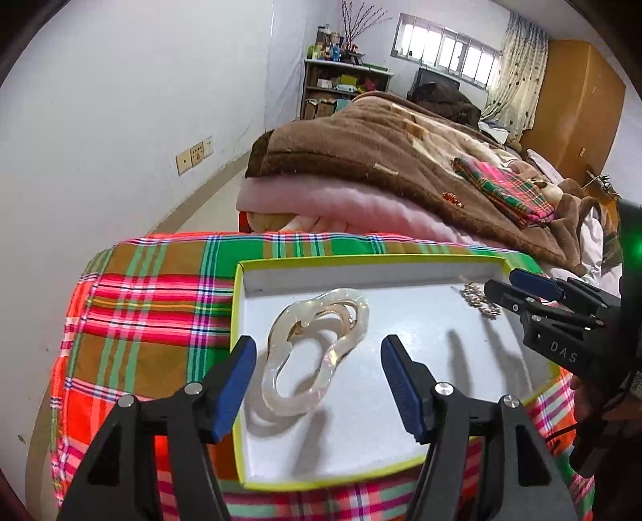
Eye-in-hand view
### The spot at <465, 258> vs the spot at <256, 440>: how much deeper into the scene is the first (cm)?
9.0

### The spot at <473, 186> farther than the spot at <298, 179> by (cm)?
15.6

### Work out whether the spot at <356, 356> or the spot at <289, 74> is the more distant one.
spot at <289, 74>

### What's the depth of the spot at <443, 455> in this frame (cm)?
4.5

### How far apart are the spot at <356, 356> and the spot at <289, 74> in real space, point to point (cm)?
197.7

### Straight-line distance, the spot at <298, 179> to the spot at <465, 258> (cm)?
25.6

